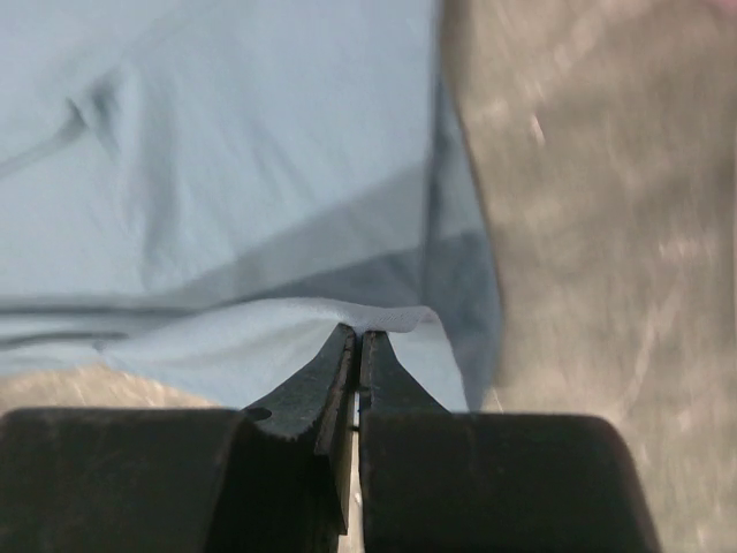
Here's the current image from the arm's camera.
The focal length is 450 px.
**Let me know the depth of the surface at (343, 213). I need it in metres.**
0.252m.

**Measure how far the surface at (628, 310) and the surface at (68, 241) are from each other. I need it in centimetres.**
35.3cm.

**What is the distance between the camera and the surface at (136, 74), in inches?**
10.1in.

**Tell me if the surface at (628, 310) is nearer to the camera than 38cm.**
Yes.

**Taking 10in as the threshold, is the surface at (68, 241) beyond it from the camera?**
Yes.

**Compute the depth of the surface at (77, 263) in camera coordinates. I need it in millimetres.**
313mm.

